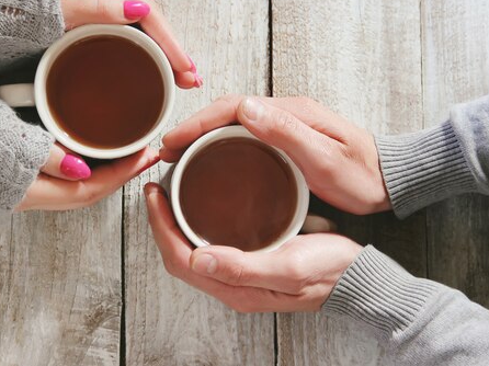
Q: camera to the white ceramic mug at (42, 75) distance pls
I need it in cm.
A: 60.7 cm
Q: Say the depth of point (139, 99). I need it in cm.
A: 62.9 cm
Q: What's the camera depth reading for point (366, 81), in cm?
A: 68.0 cm
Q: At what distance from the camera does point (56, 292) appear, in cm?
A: 66.9 cm
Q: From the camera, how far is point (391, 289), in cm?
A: 63.7 cm
